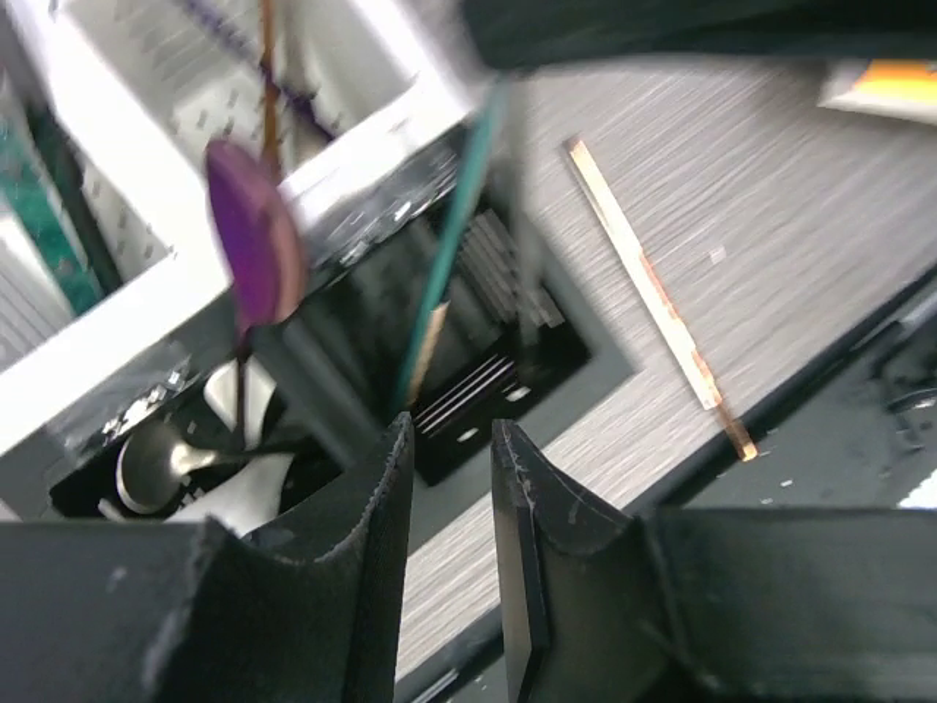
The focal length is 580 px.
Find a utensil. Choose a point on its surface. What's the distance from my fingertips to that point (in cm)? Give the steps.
Where the fingertips would meet: pixel (456, 425), depth ≈ 14.9 cm
Utensil: pixel (590, 179), depth ≈ 33.3 cm
Ahead = object depth - fingertip depth = 33.3 - 14.9 = 18.4 cm
Right of the fingertips ≈ 7.4 cm
Down from the fingertips ≈ -12.0 cm
Total distance = √(ahead² + right² + down²) = √(18.4² + 7.4² + (-12.0)²) = 23.2 cm
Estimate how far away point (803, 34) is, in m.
0.072
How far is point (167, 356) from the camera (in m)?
0.176
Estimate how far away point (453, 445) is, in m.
0.211
